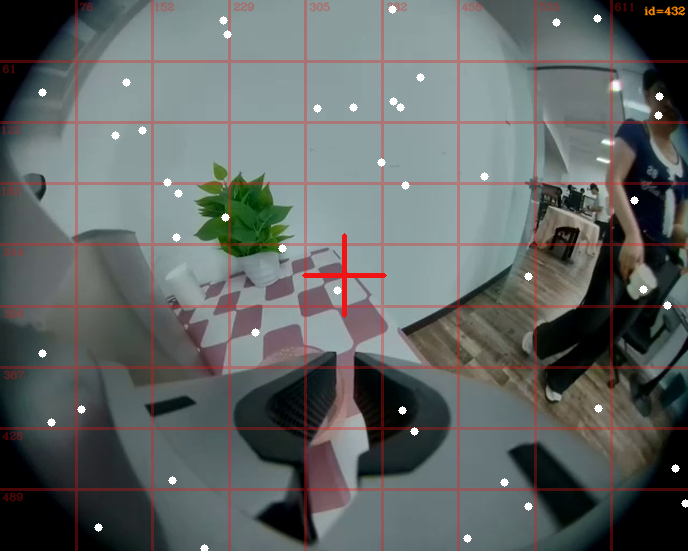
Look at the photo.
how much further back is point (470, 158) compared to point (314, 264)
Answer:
About 0.117 metres
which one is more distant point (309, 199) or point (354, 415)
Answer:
Point (309, 199)
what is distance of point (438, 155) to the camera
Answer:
About 0.519 metres
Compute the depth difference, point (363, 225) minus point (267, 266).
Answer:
About 0.199 metres
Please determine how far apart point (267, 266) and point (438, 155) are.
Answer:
About 0.739 metres
